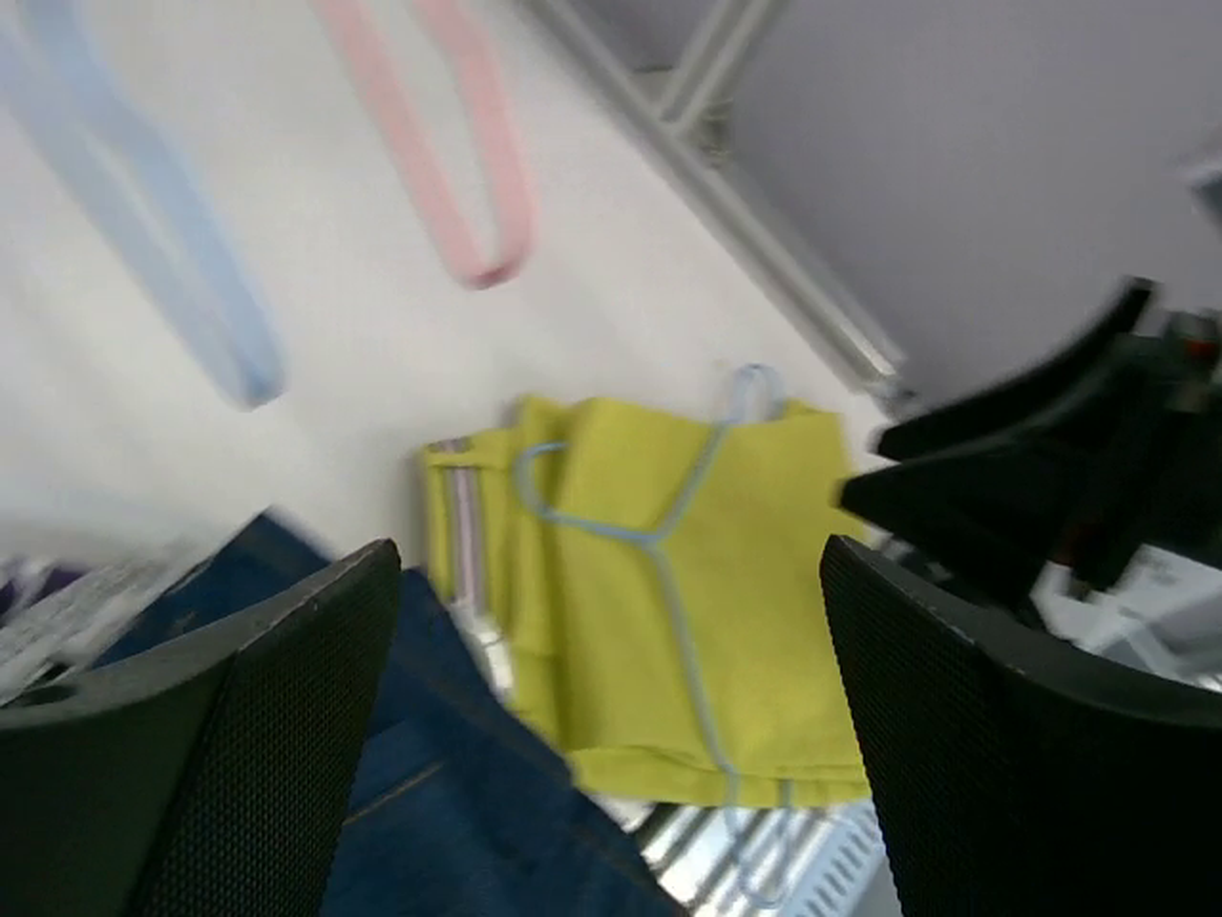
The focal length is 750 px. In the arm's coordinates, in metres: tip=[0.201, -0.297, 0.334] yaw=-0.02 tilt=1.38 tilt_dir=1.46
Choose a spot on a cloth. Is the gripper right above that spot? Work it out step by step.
Cloth: pixel (575, 600)
Where the gripper would land: (443, 692)
Gap right in the image ≈ 0.091 m
Gap up in the image ≈ 0.077 m
Image right, in the arm's axes = (cos(yaw), sin(yaw)) = (cos(-0.02), sin(-0.02)) = (1.000, -0.020)
Image up, in the arm's axes = (-sin(yaw), cos(yaw)) = (0.020, 1.000)
Move = gap right * image right + gap up * image up = 0.091 * (1.000, -0.020) + 0.077 * (0.020, 1.000) = (0.093, 0.075) m
Goal = tip + move = (0.201, -0.297) + (0.093, 0.075) = (0.294, -0.222) m
Distance to move = sqrt(0.093^2 + 0.075^2) = 0.119 m
Lined up (within 0.02 m)? 0.119 >= 0.02, so no
